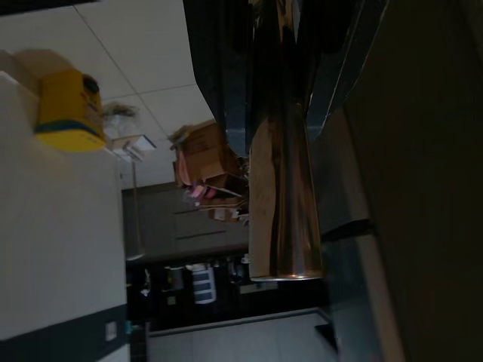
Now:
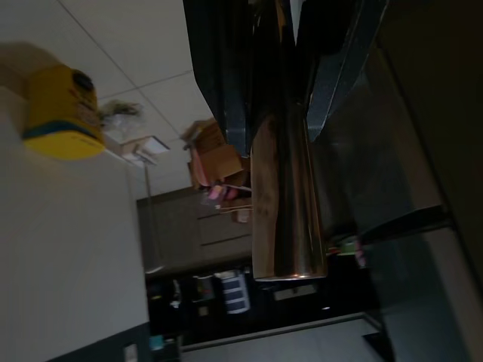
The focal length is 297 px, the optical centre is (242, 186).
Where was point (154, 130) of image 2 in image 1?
[145, 130]
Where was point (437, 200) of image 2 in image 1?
[366, 214]
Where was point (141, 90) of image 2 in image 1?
[140, 96]
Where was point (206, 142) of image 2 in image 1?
[192, 145]
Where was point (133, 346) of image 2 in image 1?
[114, 323]
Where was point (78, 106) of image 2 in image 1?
[86, 108]
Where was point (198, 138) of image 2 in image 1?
[184, 141]
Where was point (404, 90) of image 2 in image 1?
[351, 133]
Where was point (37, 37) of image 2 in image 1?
[58, 46]
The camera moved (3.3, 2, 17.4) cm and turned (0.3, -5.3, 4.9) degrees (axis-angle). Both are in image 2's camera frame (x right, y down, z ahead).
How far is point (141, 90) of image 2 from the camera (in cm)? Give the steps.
Match in image 1: (140, 96)
Lens distortion: small
With the camera's turn undone = (140, 96) rotated by (-0.3, 5.3, -4.9) degrees = (163, 108)
Disparity in x = 163 - 141 = 22 px
Pixels from centre = 163 - 242 = -79 px
Depth = (focal length · move right - pixels from centre · move ahead) / disparity = (297 · 3.3 - (-79) · 17.4) / 22 = (980.1 - (-1374.6)) / 22 = 2354.7 / 22 = 107.0 cm
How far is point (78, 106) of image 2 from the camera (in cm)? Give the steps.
Match in image 1: (86, 108)
Lens distortion: small
With the camera's turn undone = (86, 108) rotated by (-0.3, 5.3, -4.9) degrees = (114, 125)
Disparity in x = 114 - 78 = 36 px
Pixels from centre = 114 - 242 = -128 px
Depth = (focal length · move right - pixels from centre · move ahead) / disparity = (297 · 3.3 - (-128) · 17.4) / 36 = (980.1 - (-2227.2)) / 36 = 3207.3 / 36 = 89.1 cm
